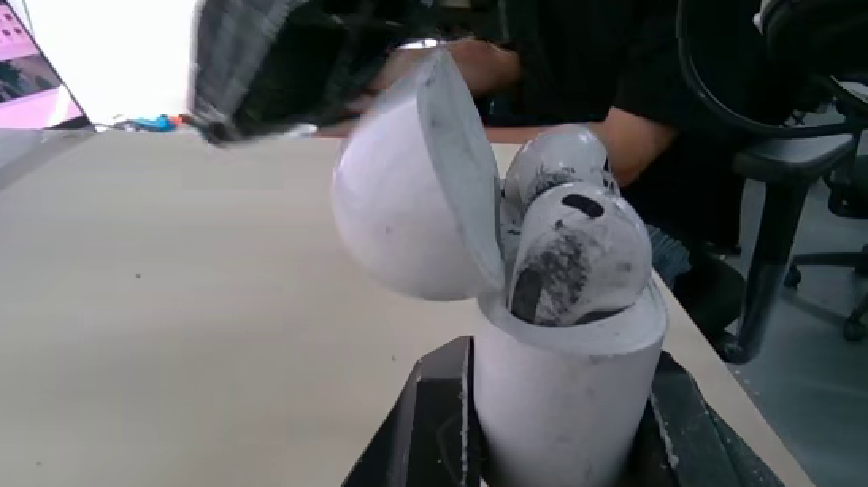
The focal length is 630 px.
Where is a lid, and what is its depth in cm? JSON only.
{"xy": [410, 199], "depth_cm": 5.7}
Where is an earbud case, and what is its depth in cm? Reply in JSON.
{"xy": [559, 414], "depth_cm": 6.4}
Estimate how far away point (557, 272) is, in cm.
6.1
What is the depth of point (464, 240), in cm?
5.9
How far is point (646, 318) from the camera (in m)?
0.064
